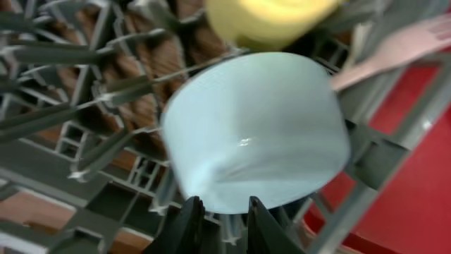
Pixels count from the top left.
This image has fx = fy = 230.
the white fork seen at (416, 42) vs the yellow cup seen at (268, 17) gripper proximity: The yellow cup.
fingertip-to-pale blue cup seen at (260, 134) distance: 3.8 cm.
gap fingertips the pegs seen at (232, 229): 6.5 cm.
